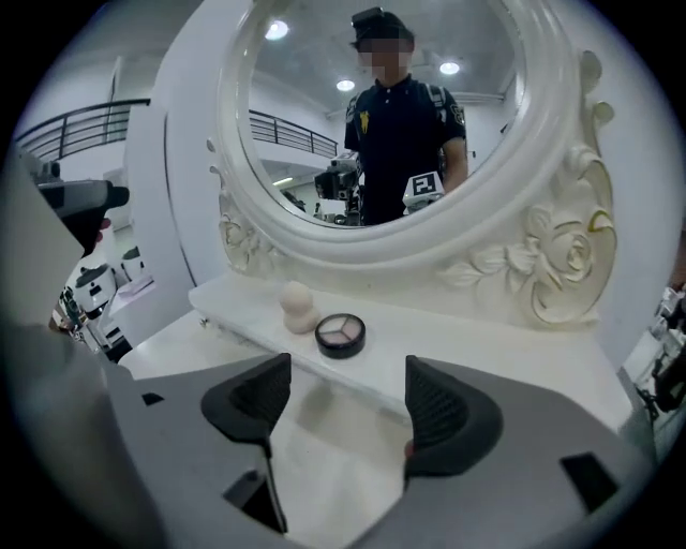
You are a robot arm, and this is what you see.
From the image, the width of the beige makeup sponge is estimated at 0.03 meters.
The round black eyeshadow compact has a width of 0.05 meters.
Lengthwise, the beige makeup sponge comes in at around 0.06 meters.
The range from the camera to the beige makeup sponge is 0.17 meters.
